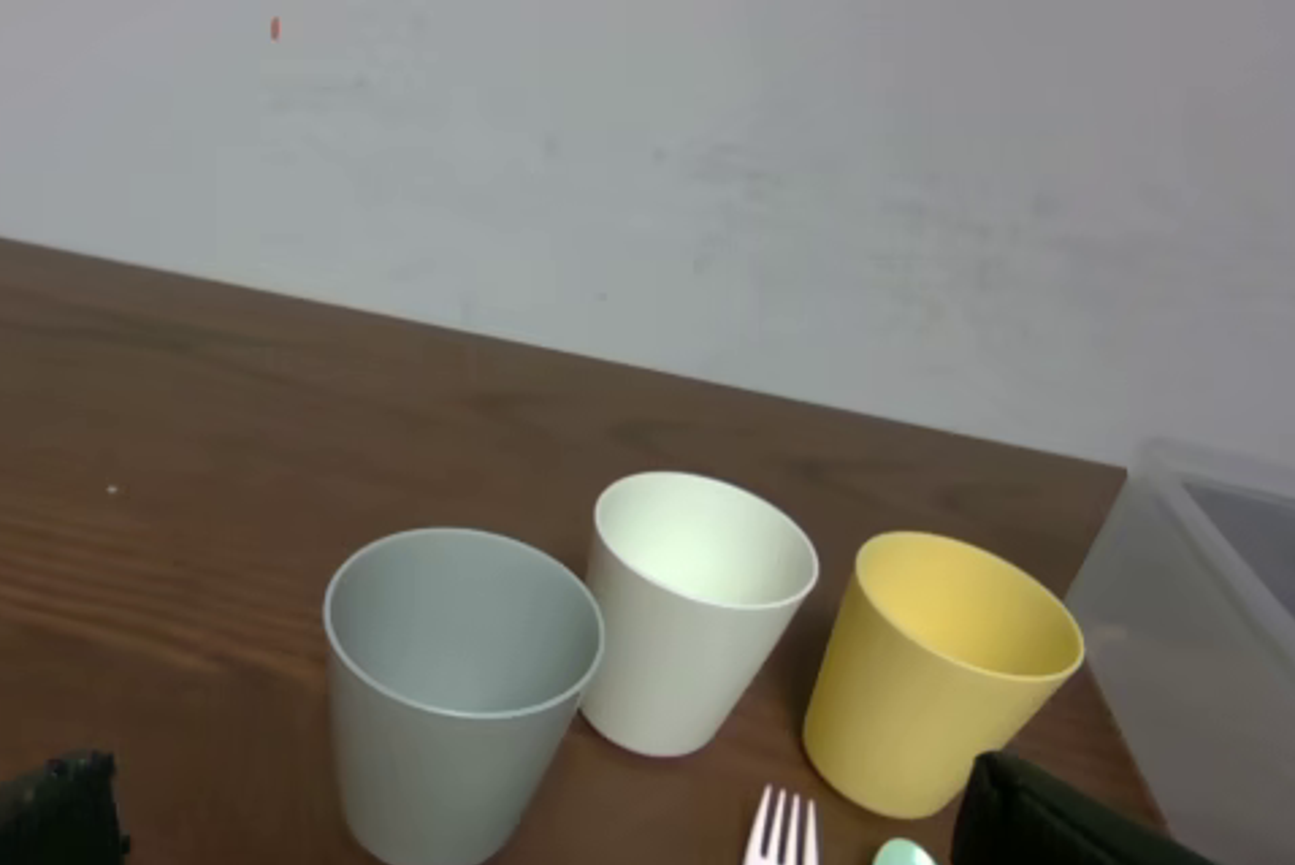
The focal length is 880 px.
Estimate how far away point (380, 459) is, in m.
0.457
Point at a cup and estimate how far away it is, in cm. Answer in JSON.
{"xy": [957, 703], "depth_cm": 27.7}
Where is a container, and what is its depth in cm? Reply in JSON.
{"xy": [1228, 597], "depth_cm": 31.8}
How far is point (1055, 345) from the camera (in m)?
0.578
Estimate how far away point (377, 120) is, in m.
0.543
